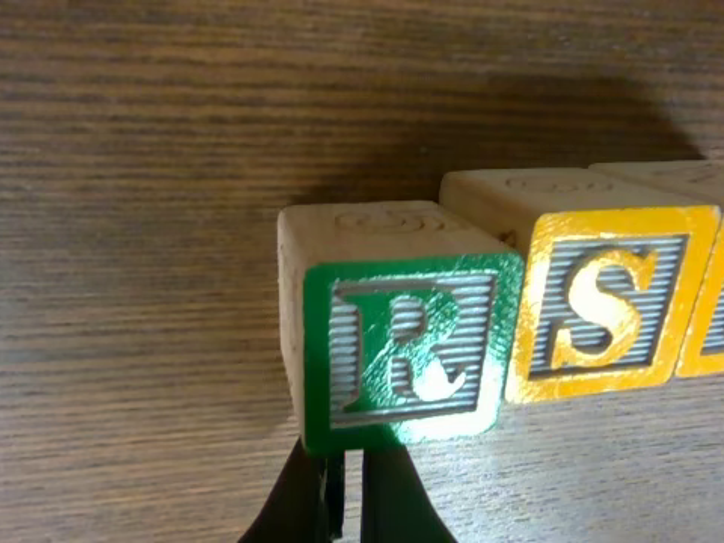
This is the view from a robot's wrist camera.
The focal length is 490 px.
Does the surface at [575, 480] sit beyond the 0.31 meters mark from the camera? (Y/N)
Answer: N.
Does the surface at [454, 207] sit beyond the 0.03 meters mark from the camera? (Y/N)
Answer: Y.
Does the surface at [681, 510] sit beyond the 0.065 meters mark from the camera? (Y/N)
Answer: Y.
Does the surface at [507, 199] sit beyond the 0.045 meters mark from the camera? (Y/N)
Answer: Y.
Does the surface at [175, 67] sit beyond the 0.032 meters mark from the camera? (Y/N)
Answer: Y.
Does the surface at [205, 95] sit beyond the 0.11 meters mark from the camera? (Y/N)
Answer: N.
Distance of the surface at [128, 70] from the lens?
Answer: It's 0.073 meters away.
